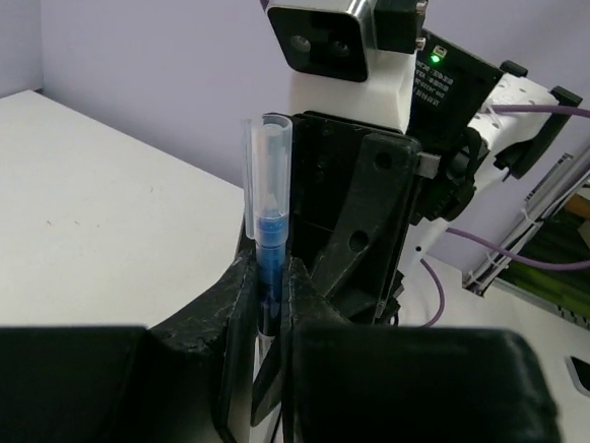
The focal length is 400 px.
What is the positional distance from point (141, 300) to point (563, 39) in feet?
2.27

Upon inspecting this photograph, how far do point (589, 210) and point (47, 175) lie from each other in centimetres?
382.2

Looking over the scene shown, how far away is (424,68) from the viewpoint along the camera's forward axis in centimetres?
22.1

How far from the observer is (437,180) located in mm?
291

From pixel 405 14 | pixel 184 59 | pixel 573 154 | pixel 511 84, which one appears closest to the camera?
pixel 405 14

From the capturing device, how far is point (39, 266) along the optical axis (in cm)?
50.8

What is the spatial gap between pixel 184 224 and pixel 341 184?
524 mm

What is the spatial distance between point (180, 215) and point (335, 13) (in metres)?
0.57

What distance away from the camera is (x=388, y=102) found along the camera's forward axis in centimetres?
17.5

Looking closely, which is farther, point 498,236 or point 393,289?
point 498,236

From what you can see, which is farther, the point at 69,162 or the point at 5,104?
the point at 5,104

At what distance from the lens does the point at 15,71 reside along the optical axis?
2.506 feet

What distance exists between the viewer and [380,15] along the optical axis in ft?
0.50

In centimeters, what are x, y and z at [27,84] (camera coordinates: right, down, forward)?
(-55.5, -28.4, 80.8)

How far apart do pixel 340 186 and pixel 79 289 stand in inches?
17.69

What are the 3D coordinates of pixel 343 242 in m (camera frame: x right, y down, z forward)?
(0.020, 0.009, 0.164)

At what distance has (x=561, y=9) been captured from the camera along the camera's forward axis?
1.809 feet

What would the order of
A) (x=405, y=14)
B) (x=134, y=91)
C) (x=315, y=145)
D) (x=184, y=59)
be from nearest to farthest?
(x=405, y=14) → (x=315, y=145) → (x=184, y=59) → (x=134, y=91)

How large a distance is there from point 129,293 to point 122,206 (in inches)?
7.05

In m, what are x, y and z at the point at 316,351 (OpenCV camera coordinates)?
(0.002, 0.011, 0.033)

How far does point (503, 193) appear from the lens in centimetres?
72.1

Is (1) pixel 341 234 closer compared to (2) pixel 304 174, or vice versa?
(1) pixel 341 234

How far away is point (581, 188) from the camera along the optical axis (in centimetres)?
66.8
